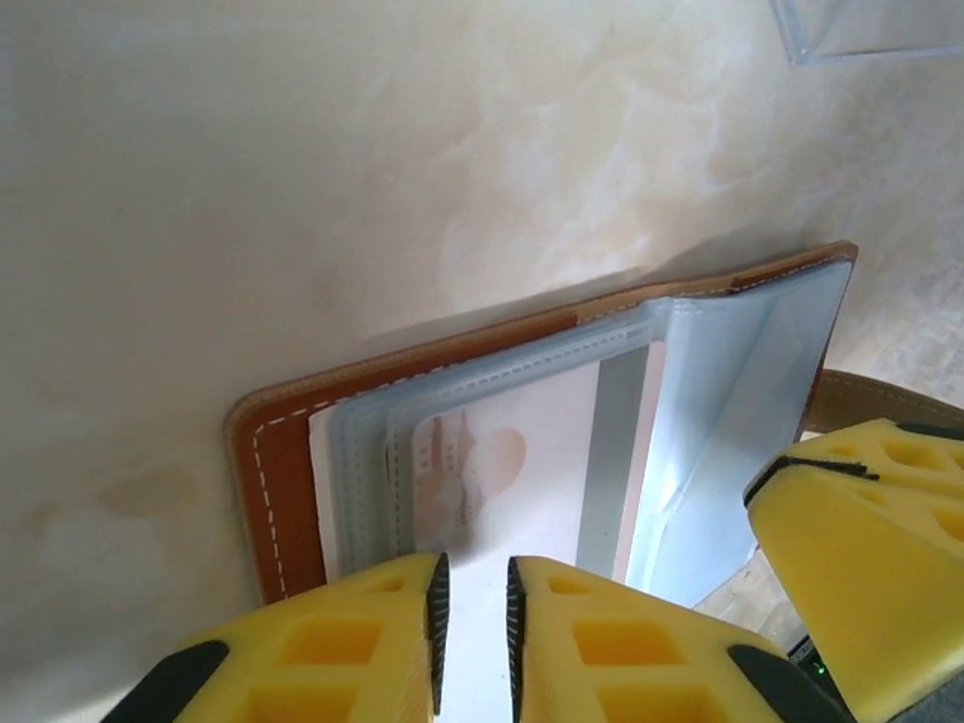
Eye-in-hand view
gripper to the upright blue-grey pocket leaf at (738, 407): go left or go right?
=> Right, as far as I can tell.
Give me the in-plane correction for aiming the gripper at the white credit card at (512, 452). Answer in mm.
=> It needs 6mm right and 15mm up.
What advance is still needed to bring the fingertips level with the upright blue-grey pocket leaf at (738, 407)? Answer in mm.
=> Looks like 58mm.
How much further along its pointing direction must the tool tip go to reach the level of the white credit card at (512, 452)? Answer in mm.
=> Something like 14mm.
